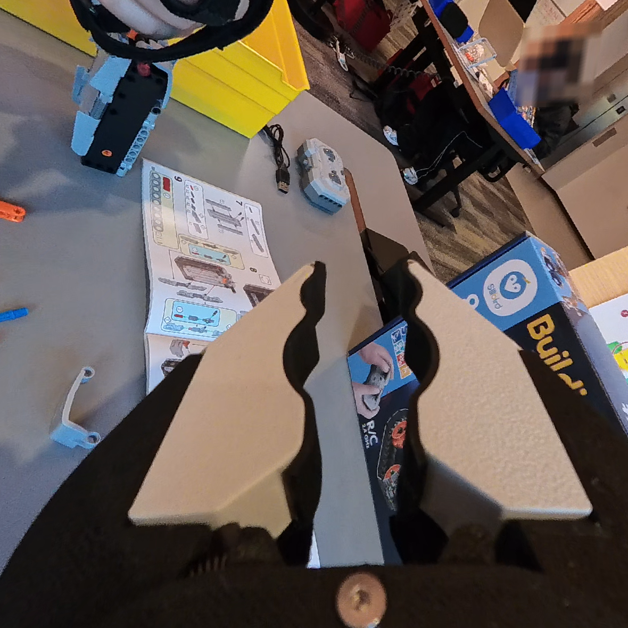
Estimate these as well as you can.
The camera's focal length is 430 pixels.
Question: What is the depth value of pixel [572, 410] in cm? Leave out the unit.
Answer: 7.5

Question: Distance from camera to the orange beam at [0, 209]: does it exceed 20 centimeters?
Answer: yes

Question: What is the depth value of the open instruction booklet at [200, 256] in cm? Leave out the unit.
Answer: 38.7

Question: Estimate the distance that separates the yellow bin at [239, 79] and the open instruction booklet at [200, 256]. Report lengths in cm. Leave out the unit.
Answer: 21.2

